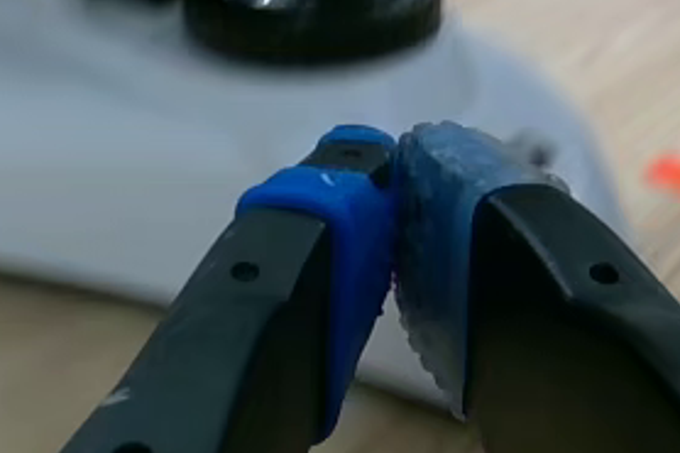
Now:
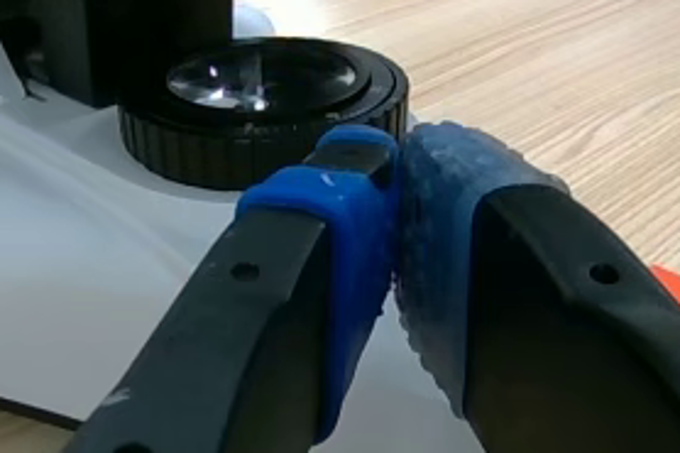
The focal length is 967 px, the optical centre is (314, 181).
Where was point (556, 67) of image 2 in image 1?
out of view
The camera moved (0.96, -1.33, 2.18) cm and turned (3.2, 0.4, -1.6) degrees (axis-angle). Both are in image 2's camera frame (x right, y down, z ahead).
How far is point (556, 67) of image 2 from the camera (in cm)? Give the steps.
Match in image 1: out of view, so can't triangulate
Depth: about 46.5 cm
